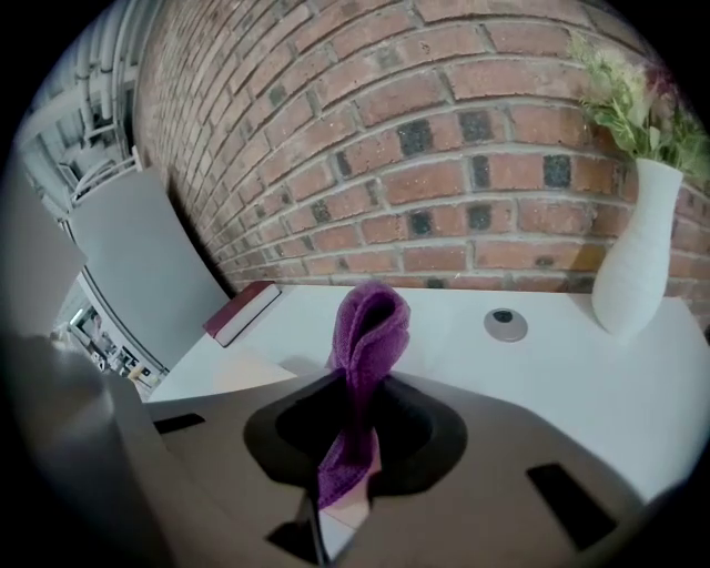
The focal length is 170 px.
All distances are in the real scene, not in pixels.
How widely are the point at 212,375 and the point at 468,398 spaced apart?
1.503 ft

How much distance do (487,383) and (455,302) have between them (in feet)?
0.436

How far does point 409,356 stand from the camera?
0.652ft

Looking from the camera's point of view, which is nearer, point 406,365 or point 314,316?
point 406,365

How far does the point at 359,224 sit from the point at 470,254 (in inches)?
7.59

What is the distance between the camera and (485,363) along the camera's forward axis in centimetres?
15.2

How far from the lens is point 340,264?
37.2 cm

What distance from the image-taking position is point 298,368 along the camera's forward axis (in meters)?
0.239

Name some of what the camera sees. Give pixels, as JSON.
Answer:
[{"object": "cloth", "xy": [371, 322]}]

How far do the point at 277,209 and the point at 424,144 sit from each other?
12.79 inches

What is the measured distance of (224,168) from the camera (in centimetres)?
33.1

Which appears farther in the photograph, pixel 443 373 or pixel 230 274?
pixel 230 274

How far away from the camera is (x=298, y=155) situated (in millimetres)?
247

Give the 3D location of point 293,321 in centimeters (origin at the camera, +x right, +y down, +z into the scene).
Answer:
(-14.1, 7.9, 34.8)

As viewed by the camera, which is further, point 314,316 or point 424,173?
point 314,316

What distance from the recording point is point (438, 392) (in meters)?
0.070

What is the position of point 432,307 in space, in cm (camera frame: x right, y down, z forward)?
(11.9, 3.6, 25.2)

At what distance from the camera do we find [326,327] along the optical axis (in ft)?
0.978
